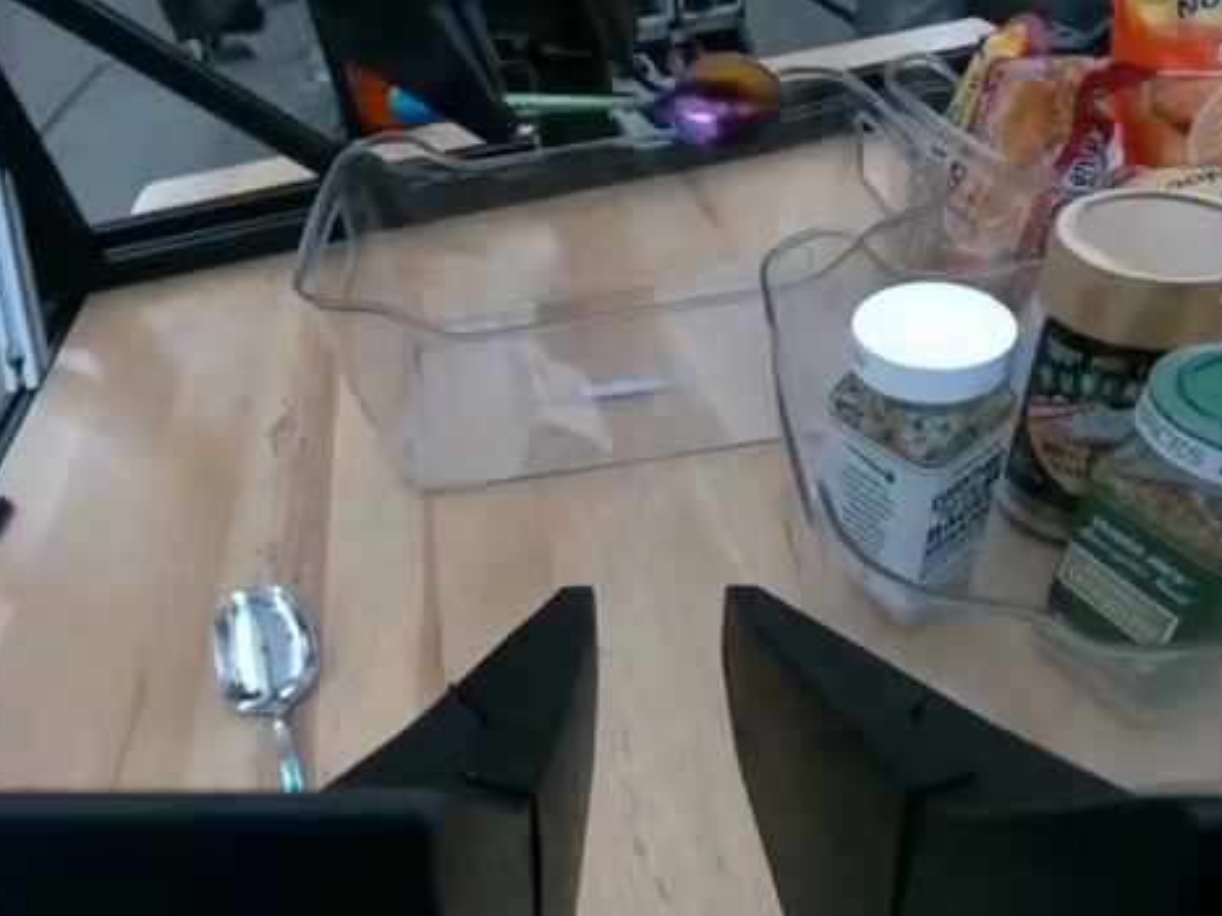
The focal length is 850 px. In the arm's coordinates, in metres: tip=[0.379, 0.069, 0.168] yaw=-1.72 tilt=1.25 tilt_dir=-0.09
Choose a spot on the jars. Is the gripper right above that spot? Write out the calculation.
Jars: pixel (1055, 427)
Where the gripper would land: below the picture
Gap right in the picture ≈ 0.133 m
Gap up in the picture ≈ 0.156 m
Picture right, in the arm's axes = (cos(yaw), sin(yaw)) = (cos(-1.72), sin(-1.72)) = (-0.149, -0.989)
Picture up, in the arm's axes = (-sin(yaw), cos(yaw)) = (0.989, -0.149)
Move = gap right × picture right + gap up × picture up = 0.133 × (-0.149, -0.989) + 0.156 × (0.989, -0.149) = (0.134, -0.155) m
Goal = tip + move = (0.379, 0.069) + (0.134, -0.155) = (0.513, -0.086) m
Length of the move = √(0.134² + (-0.155)²) = 0.205 m
Lined up (within 0.02 m)? 0.205 ≥ 0.02, so no
